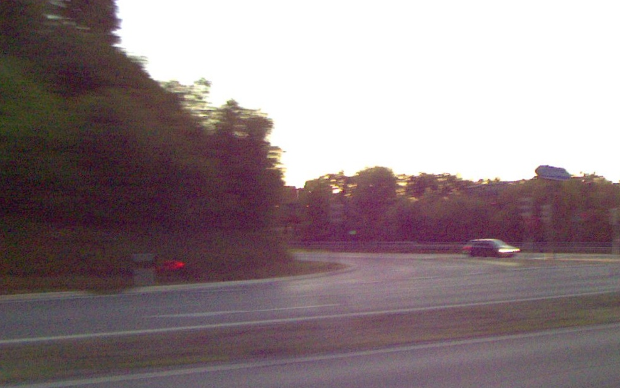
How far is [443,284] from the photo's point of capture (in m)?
21.3

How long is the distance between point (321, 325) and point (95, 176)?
14.5 m

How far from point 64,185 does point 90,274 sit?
3.28 meters

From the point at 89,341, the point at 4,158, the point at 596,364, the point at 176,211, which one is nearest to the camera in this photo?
the point at 596,364

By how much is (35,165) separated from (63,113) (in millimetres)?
2929

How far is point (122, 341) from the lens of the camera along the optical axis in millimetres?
10128

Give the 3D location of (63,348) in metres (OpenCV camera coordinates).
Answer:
(-3.62, 2.22, 9.56)

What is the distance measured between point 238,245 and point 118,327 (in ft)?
56.5

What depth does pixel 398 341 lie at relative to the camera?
10.2 meters

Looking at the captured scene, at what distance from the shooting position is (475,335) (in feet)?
35.0

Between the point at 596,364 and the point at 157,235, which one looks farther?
the point at 157,235

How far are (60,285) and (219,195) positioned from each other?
10.3 meters

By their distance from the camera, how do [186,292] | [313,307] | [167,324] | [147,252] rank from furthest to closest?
[147,252]
[186,292]
[313,307]
[167,324]

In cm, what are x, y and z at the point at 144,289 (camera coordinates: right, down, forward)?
(-509, 288, 1992)

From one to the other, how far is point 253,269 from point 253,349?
17.7m

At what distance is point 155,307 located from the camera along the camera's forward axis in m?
14.9

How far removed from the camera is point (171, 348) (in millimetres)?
9884

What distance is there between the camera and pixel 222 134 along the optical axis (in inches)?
1259

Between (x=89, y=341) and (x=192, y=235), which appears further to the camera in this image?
(x=192, y=235)

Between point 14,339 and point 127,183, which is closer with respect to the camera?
point 14,339

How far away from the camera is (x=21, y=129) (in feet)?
72.7

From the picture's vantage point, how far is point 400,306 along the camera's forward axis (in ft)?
48.9

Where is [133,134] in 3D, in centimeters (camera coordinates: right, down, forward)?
(-646, -210, 2425)
